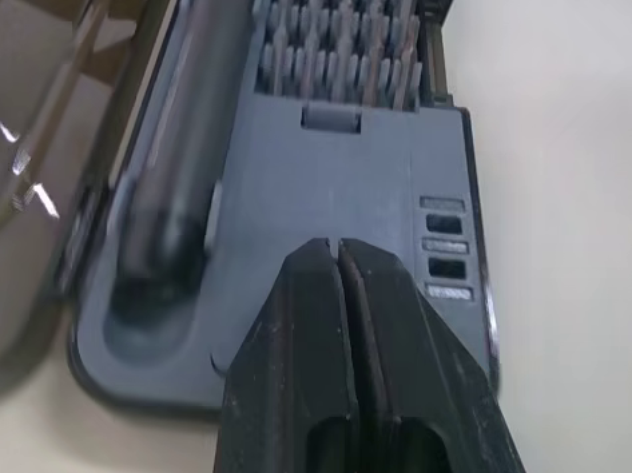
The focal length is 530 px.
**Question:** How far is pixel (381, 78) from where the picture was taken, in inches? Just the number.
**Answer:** 5.1

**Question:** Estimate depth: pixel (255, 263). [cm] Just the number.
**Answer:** 10.2

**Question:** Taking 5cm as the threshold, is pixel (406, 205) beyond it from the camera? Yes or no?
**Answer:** Yes

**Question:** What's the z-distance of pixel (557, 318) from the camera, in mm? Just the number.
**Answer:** 121

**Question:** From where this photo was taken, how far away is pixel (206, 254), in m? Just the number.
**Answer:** 0.100

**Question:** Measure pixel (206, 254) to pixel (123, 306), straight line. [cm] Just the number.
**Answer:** 1.8

